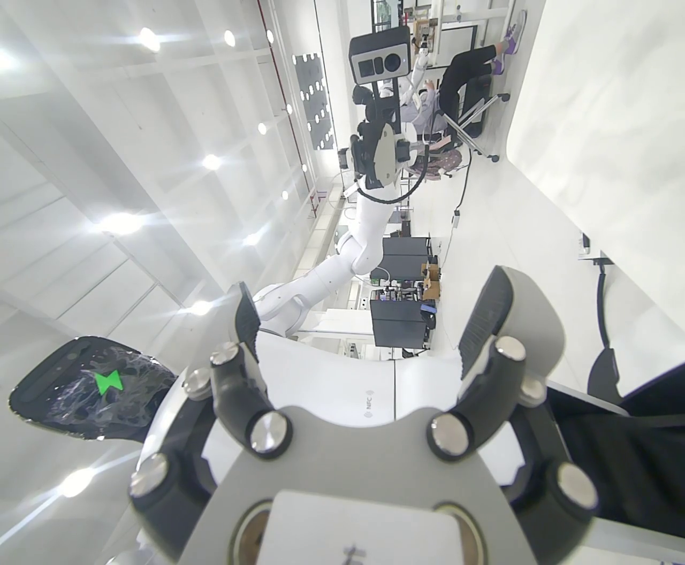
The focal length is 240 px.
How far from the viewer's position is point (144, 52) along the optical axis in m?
3.714

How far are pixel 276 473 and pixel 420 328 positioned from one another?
209.31 inches

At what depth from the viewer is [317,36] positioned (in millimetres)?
5746

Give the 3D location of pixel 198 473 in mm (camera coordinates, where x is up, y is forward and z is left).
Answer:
(-54, 62, 43)

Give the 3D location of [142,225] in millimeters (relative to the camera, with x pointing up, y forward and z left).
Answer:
(642, 3954, 3657)

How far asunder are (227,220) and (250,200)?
2.526 ft

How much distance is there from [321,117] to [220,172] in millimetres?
3341

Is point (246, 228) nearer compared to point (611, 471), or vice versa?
point (611, 471)

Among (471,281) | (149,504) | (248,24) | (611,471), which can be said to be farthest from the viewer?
(248,24)

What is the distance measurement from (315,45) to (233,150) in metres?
3.472

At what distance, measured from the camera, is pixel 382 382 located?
398 millimetres

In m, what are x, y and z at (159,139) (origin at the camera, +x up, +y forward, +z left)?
(2.071, 3.956, 3.381)

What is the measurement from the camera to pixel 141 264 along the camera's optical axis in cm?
397.8

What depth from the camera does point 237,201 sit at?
5.246 m

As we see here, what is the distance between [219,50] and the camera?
4.727 m

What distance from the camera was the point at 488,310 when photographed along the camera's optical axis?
3.40 inches

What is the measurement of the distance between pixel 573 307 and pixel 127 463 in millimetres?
5598

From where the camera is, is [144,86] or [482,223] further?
[144,86]

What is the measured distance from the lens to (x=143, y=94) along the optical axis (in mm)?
3744

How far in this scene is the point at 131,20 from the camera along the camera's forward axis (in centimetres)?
353.5

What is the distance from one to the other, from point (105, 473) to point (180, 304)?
245.7cm

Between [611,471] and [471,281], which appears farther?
[471,281]

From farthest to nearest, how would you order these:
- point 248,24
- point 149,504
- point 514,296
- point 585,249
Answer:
1. point 248,24
2. point 585,249
3. point 514,296
4. point 149,504
